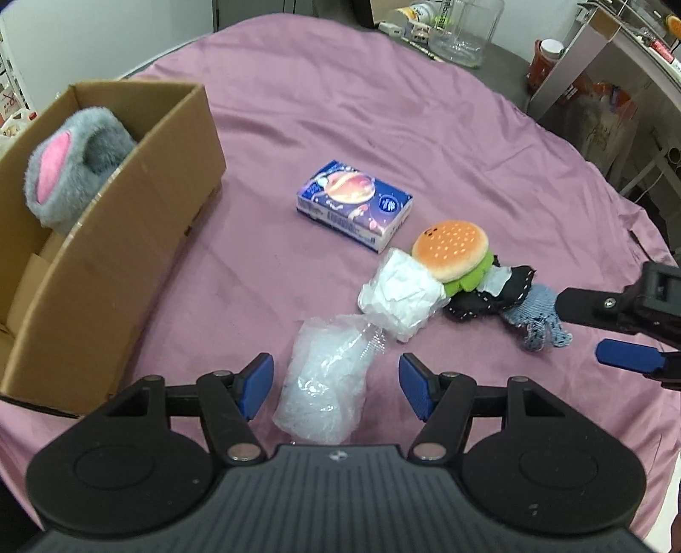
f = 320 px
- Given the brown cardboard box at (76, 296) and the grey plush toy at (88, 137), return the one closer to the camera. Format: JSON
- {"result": "brown cardboard box"}
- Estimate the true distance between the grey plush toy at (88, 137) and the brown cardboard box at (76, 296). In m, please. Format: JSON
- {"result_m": 0.109}
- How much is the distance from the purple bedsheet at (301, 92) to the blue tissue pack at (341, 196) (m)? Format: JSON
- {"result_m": 0.164}
